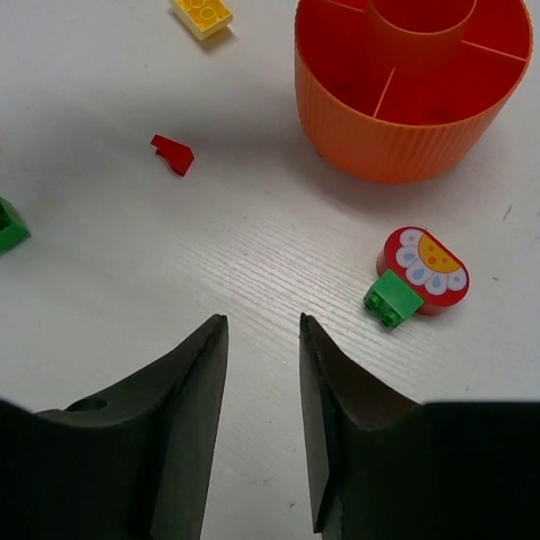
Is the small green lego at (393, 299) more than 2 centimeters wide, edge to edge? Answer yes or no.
yes
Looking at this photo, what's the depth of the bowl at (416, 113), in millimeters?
roughly 316 millimeters
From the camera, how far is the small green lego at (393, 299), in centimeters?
roughly 29.1 centimeters
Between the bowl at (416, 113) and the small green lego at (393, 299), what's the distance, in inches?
roughly 5.4 inches
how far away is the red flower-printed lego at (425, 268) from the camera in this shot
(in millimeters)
roughly 296 millimeters
